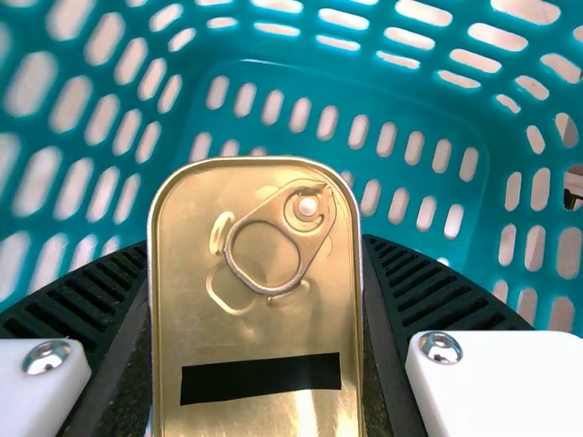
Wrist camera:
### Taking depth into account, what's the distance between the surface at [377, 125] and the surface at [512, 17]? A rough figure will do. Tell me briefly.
About 9 cm, straight-line.

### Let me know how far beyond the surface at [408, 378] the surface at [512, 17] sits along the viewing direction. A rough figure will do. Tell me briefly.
By about 8 cm.

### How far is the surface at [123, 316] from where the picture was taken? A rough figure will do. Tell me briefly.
About 8 cm.

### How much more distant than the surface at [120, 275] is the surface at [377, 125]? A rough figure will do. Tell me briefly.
12 cm behind.

